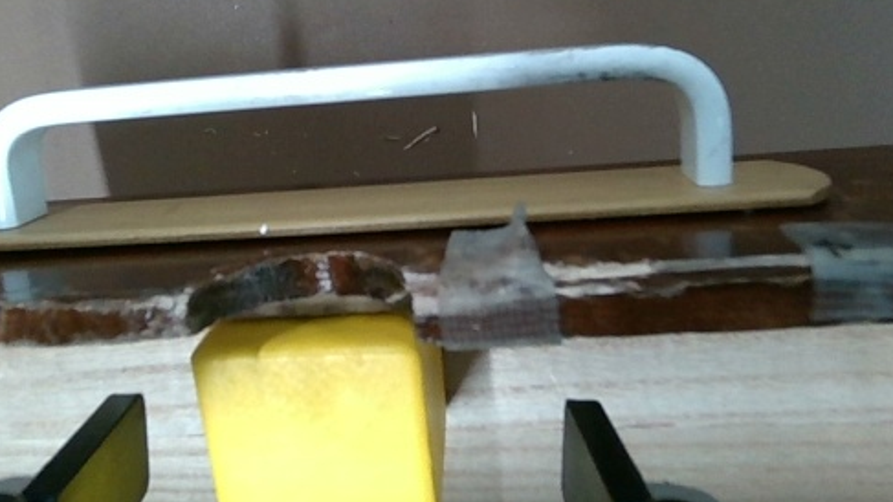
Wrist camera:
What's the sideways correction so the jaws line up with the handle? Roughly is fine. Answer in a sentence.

The side offset from the fingertips to the handle works out to 8 cm left.

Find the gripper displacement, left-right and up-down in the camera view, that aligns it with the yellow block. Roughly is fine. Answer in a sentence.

Aiming the tool tip at the yellow block without moving forward requires 1 cm left and 1 cm up.

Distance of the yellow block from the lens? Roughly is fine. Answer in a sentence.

The z-distance from the camera to the yellow block is 15 cm.

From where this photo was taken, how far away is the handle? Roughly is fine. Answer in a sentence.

The handle sits 16 cm from the camera.

